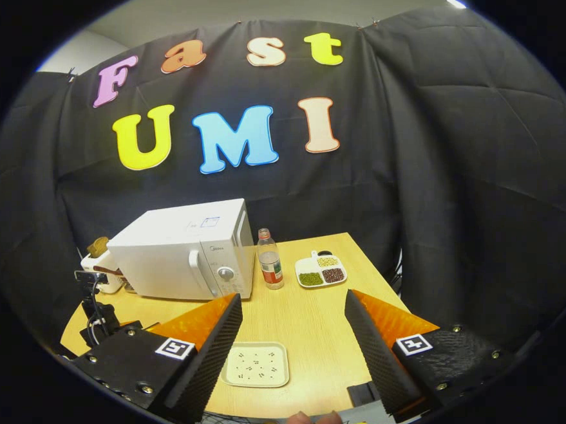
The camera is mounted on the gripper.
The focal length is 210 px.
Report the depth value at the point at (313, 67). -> About 69 cm from the camera.
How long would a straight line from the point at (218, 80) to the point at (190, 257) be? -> That's roughly 77 cm.
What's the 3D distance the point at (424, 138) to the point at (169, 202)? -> I get 106 cm.
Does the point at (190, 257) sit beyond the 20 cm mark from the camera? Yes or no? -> Yes
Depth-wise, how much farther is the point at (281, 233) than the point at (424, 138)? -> About 29 cm further away.
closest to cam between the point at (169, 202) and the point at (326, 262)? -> Going with the point at (326, 262).
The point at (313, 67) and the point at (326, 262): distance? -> Looks like 91 cm.
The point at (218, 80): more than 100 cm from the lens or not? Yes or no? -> No
